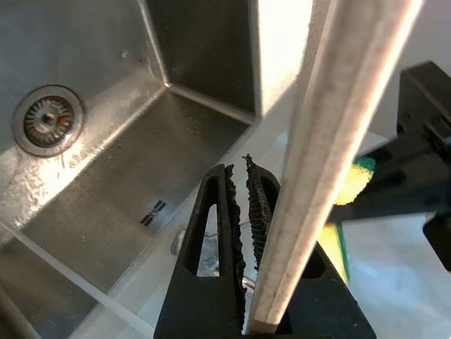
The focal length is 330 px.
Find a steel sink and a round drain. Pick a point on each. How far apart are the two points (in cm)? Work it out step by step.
Steel sink: pixel (110, 197), depth ~ 55.8 cm
Round drain: pixel (47, 120), depth ~ 50.7 cm
Difference across the image ~ 14.4 cm
Depth difference = 55.8 - 50.7 = 5.1 cm
Distance = sqrt(difference across the image**2 + depth difference**2) = sqrt(14.4**2 + 5.1**2) = 15.3 cm
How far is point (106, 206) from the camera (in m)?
0.549
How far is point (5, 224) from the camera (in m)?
0.515
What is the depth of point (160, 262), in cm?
51.7
